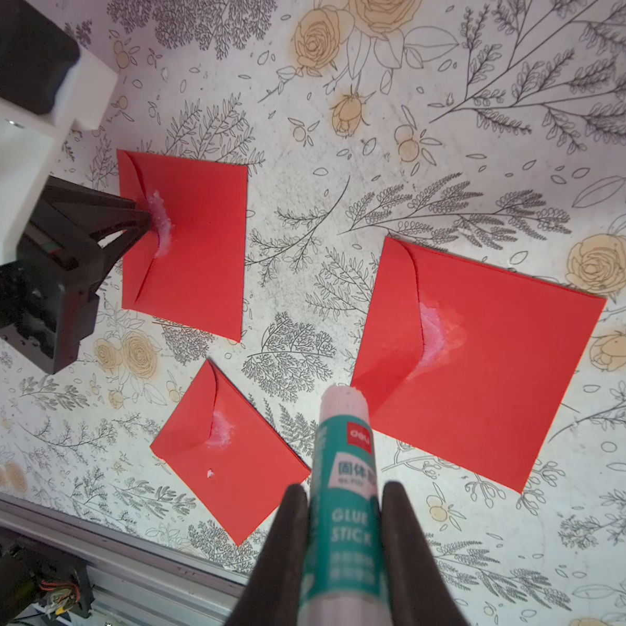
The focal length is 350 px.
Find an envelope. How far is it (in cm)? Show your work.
Location: (475, 335)
Edge pixels: (441, 457), (496, 267)
Apparent size = √((496 - 441)² + (457 - 267)²) = 198 px
Real size ≈ 10.9 cm
Depth = focal length · real size / apparent size = 350 · 10.9 / 198 = 19.3 cm
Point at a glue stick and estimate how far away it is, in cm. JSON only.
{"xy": [343, 592], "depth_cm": 6.1}
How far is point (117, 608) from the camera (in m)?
0.378
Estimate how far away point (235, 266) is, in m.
0.235
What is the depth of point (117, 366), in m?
0.299
